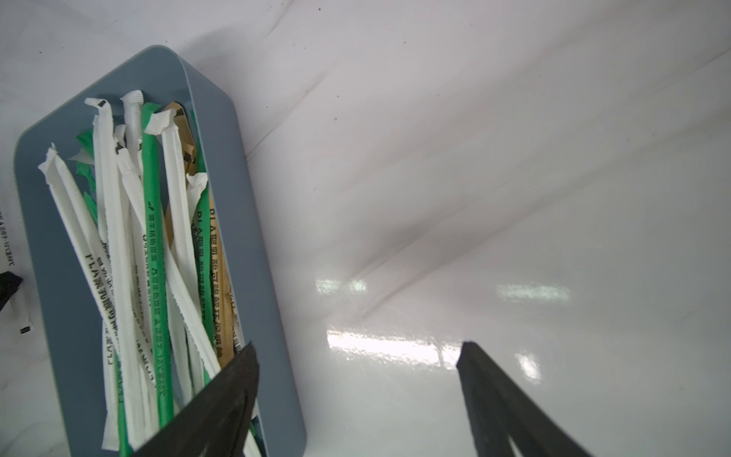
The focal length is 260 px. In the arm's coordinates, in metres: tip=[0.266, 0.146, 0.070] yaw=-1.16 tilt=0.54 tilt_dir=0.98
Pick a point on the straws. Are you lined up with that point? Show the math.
Straws: at (154, 238)
Spot straight below the gripper: (390, 313)
Error right in the image ≈ -0.134 m
Error up in the image ≈ 0.040 m
Image right, in the arm's axes = (cos(yaw), sin(yaw)) = (cos(-1.16), sin(-1.16)) = (0.399, -0.917)
Image up, in the arm's axes = (-sin(yaw), cos(yaw)) = (0.917, 0.399)
Move = error right × image right + error up × image up = -0.134 × (0.399, -0.917) + 0.040 × (0.917, 0.399) = (-0.017, 0.139) m
Target = tip + move = (0.266, 0.146) + (-0.017, 0.139) = (0.249, 0.285) m
Length of the move = √((-0.017)² + 0.139²) = 0.140 m
Lined up (within 0.02 m)? 0.140 ≥ 0.02, so no
